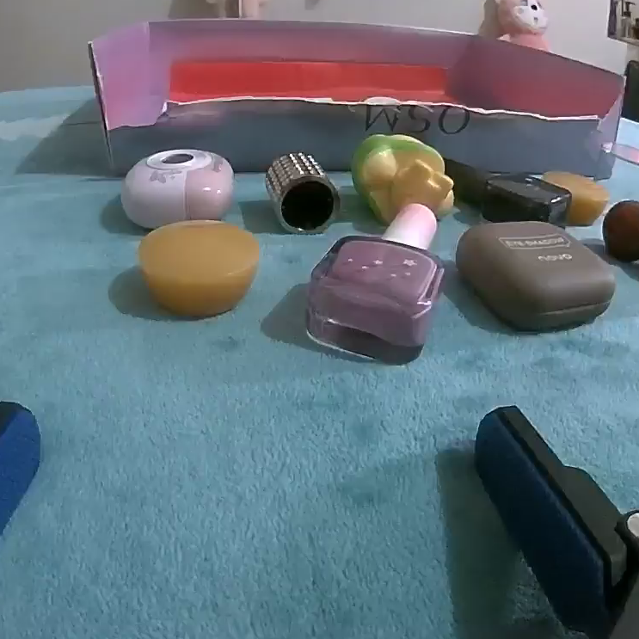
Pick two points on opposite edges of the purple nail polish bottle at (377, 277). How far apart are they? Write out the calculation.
True span ≈ 3.5 cm
Opposite edges: (318, 262), (440, 293)
Span in the image = √((440 − 318)² + (293 − 262)²) = 126 px
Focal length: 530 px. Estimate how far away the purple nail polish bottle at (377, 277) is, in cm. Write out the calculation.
Distance = focal length × true span ÷ span in the image = 530 × 3.5 ÷ 126 = 14.7 cm
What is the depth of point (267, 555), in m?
0.09
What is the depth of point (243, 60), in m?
0.44
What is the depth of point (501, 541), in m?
0.09
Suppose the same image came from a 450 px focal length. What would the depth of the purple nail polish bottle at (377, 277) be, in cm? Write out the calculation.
Distance = focal length × true span ÷ span in the image = 450 × 3.5 ÷ 126 = 12.5 cm
